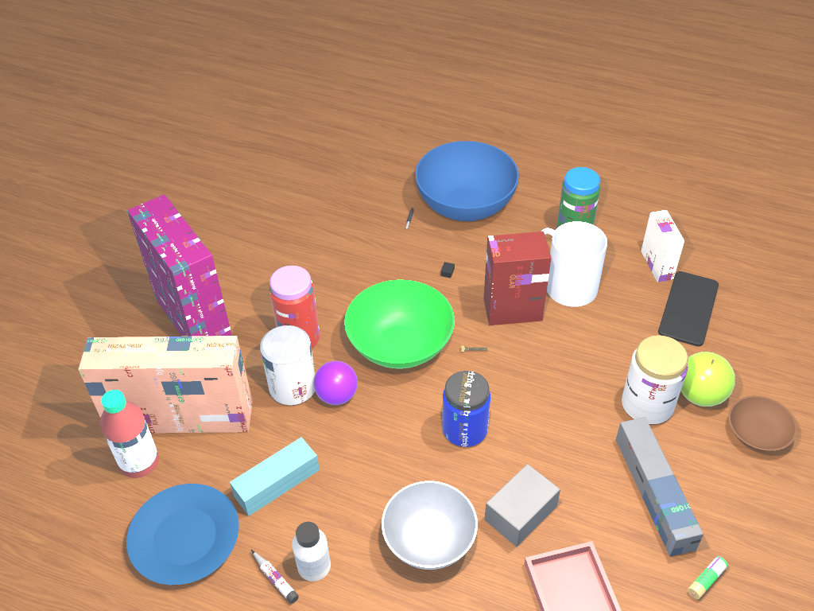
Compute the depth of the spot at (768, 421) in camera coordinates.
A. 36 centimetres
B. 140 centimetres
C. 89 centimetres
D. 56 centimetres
B. 140 centimetres
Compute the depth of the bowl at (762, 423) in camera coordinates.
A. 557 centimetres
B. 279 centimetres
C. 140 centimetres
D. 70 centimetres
C. 140 centimetres
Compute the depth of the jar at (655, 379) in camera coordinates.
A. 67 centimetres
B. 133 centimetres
B. 133 centimetres
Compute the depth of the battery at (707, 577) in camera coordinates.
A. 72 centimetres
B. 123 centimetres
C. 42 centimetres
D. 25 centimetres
B. 123 centimetres
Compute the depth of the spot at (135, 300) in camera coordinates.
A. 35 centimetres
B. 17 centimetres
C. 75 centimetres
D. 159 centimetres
D. 159 centimetres
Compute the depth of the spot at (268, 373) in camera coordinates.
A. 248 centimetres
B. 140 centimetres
B. 140 centimetres
